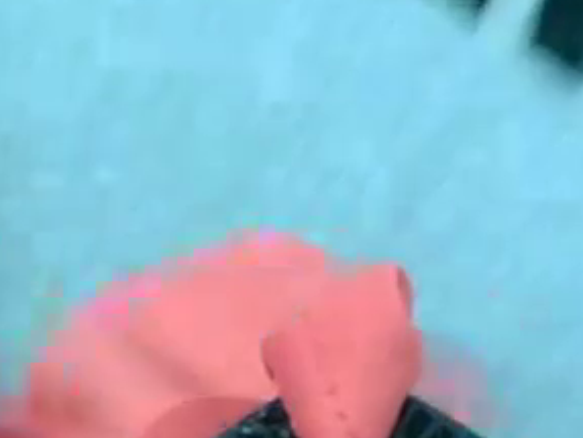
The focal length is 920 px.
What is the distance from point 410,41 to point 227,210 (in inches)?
6.03

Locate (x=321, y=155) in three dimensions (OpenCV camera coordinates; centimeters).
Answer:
(1.5, -3.1, 46.0)

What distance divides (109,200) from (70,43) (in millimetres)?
78

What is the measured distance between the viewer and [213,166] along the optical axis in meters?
0.438

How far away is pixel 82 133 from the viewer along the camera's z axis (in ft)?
1.394

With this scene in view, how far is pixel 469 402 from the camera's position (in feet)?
1.409

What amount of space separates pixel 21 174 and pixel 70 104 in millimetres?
41

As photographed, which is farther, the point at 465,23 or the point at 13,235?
the point at 465,23

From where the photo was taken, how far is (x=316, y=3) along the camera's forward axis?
49.7cm

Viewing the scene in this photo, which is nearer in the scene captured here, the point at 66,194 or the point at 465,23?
the point at 66,194

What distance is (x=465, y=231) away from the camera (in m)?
0.469

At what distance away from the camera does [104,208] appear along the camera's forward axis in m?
0.413

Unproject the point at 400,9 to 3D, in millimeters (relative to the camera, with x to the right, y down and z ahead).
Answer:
(60, -115, 515)

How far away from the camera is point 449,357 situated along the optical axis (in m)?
0.436

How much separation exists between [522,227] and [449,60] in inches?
4.05

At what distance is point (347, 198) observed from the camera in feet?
1.491

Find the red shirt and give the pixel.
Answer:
[351,381]
